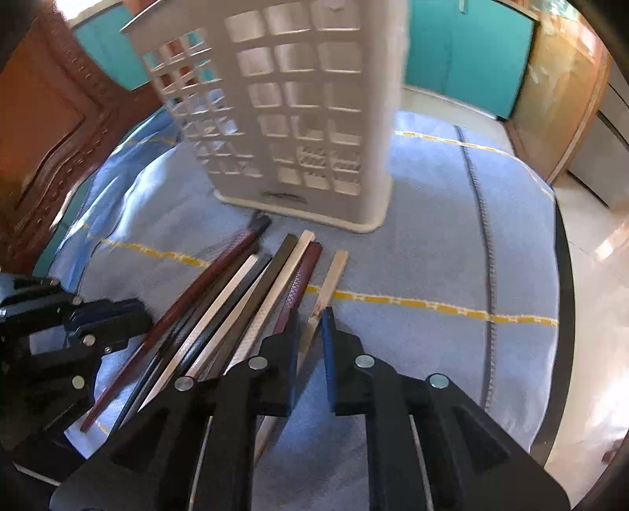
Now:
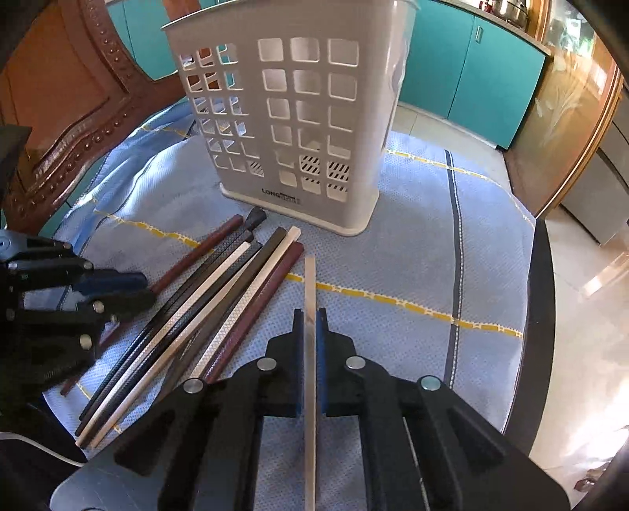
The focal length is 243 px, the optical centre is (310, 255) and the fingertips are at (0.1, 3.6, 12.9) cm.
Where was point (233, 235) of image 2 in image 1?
[238, 247]
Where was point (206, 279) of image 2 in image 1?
[215, 299]
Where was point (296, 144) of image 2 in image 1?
[292, 135]
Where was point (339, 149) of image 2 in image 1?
[344, 135]
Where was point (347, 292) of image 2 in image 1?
[371, 299]
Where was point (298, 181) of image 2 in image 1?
[300, 177]
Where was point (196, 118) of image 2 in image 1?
[178, 122]
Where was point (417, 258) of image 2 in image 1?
[442, 251]
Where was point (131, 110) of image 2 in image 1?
[110, 125]
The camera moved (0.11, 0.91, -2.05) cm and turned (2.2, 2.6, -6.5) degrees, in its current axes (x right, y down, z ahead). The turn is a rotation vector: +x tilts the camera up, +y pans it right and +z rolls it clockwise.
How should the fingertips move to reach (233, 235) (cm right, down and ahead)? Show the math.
Same point in image 1: (238, 247)
Lens distortion: small
Without the rotation = (238, 247) rotated by (-2.2, -2.6, 6.5) degrees = (227, 247)
Shift in y = 247 - 235 = 12 px
Pixels from centre = 247 - 255 = -8 px
Depth = (focal length × move down - pixels from centre × move ahead) / shift = (243 × 0.91 - (-8) × (-2.05)) / 12 = (221.13 - 16.4) / 12 = 204.73 / 12 = 17.1 cm
Right of the camera ≈ -5.6 cm
Down from the camera ≈ -1.4 cm
Offset = (right, down, depth) - fingertips = (-5.6, -1.4, 17.1) - (0.1, 3.6, 12.9) = (-5.7, -5.0, 4.2) cm
Between the fingers? no
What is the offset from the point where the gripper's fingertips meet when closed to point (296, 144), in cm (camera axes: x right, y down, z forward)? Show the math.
Same point in image 1: (292, 135)
Lens distortion: small
Without the rotation = (292, 135) rotated by (-2.2, -2.6, 6.5) degrees = (294, 144)
Shift in x = 294 - 296 = -2 px, too small to triangulate
Estimated depth ≈ 12.7 cm
Right of the camera ≈ -0.8 cm
Down from the camera ≈ -6.2 cm
Offset = (right, down, depth) - fingertips = (-0.8, -6.2, 12.7) - (0.1, 3.6, 12.9) = (-0.9, -9.8, -0.2) cm
Between the fingers? no
